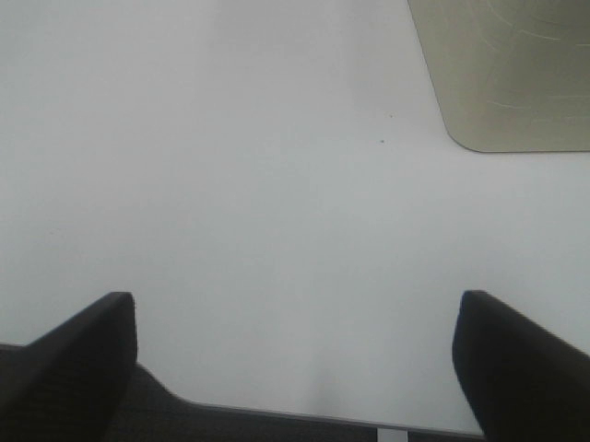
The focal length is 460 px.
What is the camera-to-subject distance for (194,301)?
1.092ft

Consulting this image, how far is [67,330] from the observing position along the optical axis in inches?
3.73

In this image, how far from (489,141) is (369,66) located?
0.478 ft

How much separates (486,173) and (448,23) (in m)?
0.135

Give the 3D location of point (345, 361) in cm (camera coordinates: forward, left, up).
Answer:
(31.1, -3.4, -10.5)

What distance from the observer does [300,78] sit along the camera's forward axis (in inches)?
18.14

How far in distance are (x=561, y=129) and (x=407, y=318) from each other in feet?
0.678

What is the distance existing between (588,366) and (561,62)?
0.297m

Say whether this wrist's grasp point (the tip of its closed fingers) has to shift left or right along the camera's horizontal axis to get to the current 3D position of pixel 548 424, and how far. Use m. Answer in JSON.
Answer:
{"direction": "right", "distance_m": 0.045}

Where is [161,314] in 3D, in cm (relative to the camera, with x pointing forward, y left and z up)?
(32.7, 9.4, -7.7)

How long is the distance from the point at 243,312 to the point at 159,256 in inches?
3.15

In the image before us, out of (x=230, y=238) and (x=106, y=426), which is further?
(x=230, y=238)

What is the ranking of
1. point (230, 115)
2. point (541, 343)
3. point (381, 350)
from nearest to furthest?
point (541, 343), point (381, 350), point (230, 115)

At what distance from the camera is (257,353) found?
314 mm

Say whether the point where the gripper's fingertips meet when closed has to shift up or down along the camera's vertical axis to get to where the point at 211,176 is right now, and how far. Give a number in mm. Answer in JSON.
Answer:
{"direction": "up", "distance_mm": 56}

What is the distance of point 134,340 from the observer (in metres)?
0.117

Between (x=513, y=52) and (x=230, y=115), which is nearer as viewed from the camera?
(x=513, y=52)

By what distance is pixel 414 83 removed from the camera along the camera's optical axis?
18.09 inches

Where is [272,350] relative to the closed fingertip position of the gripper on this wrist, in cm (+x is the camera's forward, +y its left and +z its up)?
(19.4, 1.6, -6.8)

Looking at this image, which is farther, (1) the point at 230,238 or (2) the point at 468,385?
(1) the point at 230,238

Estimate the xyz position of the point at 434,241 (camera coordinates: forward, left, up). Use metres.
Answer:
(0.362, -0.109, -0.029)

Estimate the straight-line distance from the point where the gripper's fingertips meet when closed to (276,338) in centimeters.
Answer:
20.9

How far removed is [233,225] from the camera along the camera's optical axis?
1.206 feet

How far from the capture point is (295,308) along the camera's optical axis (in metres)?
0.331

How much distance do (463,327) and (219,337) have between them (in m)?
0.232

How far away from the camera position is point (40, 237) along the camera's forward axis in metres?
0.359

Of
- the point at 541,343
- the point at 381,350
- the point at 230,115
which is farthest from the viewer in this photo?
the point at 230,115
